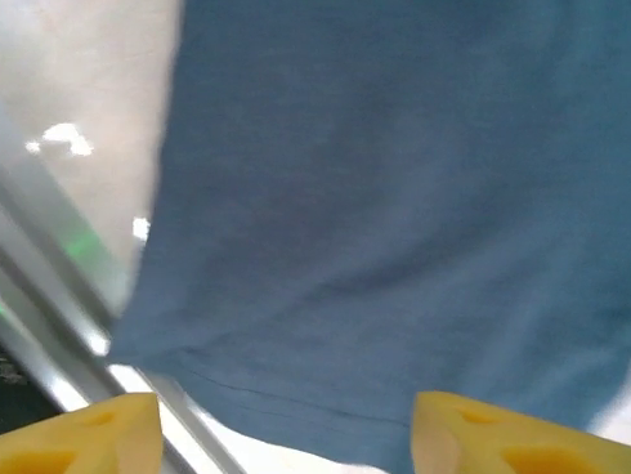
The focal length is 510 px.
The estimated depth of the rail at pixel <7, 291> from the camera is 15.3 cm.
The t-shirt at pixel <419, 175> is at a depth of 15.6 cm.
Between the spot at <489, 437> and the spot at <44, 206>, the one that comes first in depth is the spot at <489, 437>.
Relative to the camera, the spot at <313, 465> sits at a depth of 18.0 cm.
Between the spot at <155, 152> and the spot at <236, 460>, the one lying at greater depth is the spot at <236, 460>.
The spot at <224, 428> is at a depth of 17.2 cm.
